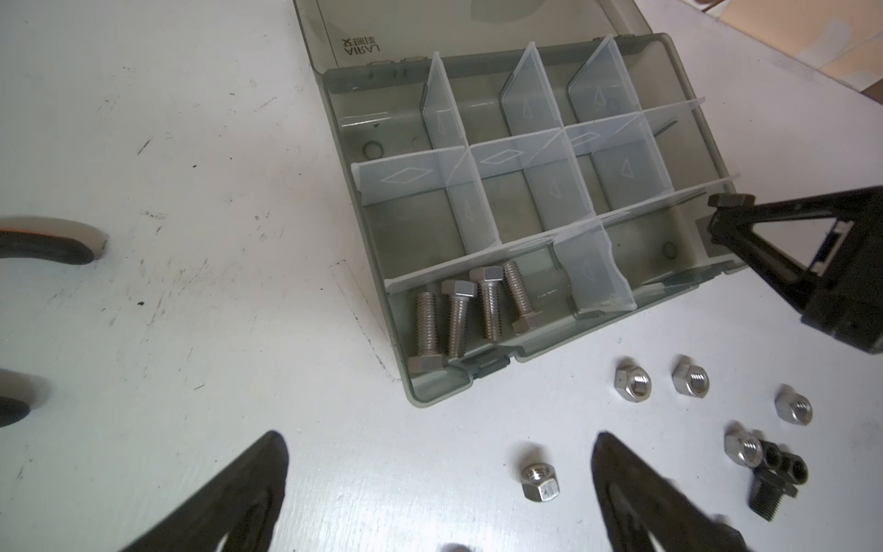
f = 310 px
[request] Grasp planning: width of the bright silver nut seen at (633, 384)?
[A] 60 mm
[B] 14 mm
[C] 29 mm
[D] 124 mm
[reply] [C]
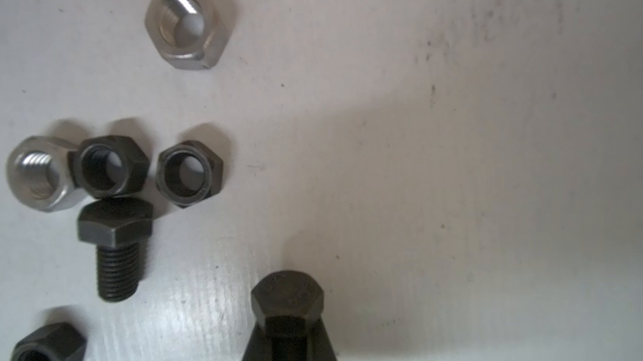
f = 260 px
[request] Grasp planning: width of the silver hexagonal nut seen at (43, 184)?
[A] 24 mm
[B] 6 mm
[C] 12 mm
[reply] [A]
